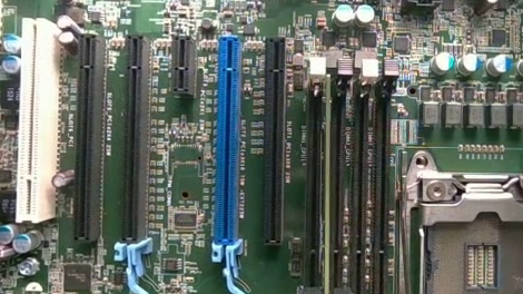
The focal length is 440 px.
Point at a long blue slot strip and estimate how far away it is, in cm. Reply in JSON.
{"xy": [228, 246], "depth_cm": 18.7}
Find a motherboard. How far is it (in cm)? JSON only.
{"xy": [213, 136], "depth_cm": 20.0}
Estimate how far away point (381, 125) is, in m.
0.201
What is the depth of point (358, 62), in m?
0.195
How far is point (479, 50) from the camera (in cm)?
20.5
